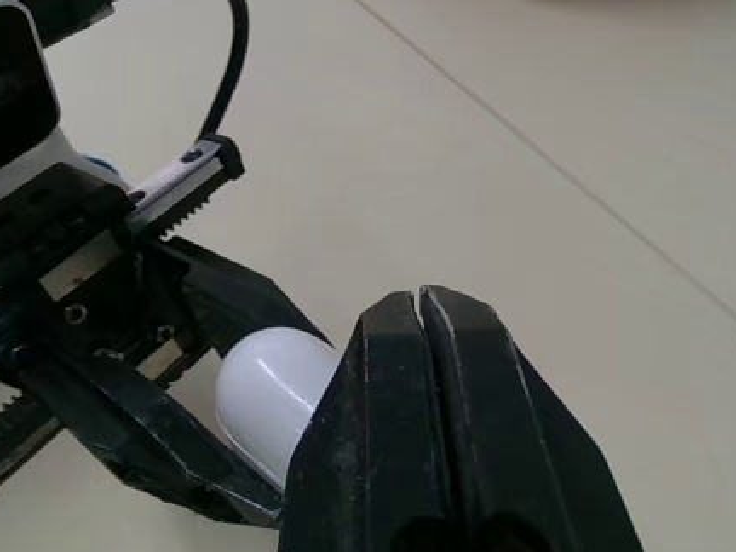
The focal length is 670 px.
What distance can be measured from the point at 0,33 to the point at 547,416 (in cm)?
13.1

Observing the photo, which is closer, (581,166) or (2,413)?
(2,413)

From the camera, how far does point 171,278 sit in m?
0.17

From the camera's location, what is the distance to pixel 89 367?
151 mm

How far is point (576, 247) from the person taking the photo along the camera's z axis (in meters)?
0.32

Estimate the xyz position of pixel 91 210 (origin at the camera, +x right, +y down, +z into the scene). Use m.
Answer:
(-0.068, -0.016, 0.162)

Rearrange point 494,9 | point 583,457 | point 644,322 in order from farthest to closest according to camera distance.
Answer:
point 494,9 > point 644,322 > point 583,457

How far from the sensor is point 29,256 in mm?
157

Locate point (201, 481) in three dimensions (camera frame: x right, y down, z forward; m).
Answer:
(-0.031, 0.038, 0.125)

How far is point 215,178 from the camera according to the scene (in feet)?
0.61

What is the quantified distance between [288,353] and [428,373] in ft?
0.21

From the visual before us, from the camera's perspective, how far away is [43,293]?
158 millimetres

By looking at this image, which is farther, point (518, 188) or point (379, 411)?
point (518, 188)

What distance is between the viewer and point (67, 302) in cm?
16.4

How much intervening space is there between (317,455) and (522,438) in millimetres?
20

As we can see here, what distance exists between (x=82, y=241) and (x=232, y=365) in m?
0.06

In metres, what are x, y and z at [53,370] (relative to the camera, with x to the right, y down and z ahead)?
(-0.073, 0.022, 0.153)

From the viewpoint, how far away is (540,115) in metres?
0.38

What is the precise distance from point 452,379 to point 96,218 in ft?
0.40

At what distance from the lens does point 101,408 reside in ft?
0.47

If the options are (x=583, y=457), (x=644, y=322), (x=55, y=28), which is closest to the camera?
(x=583, y=457)

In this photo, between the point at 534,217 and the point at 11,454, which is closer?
the point at 11,454

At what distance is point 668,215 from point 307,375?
0.845 ft
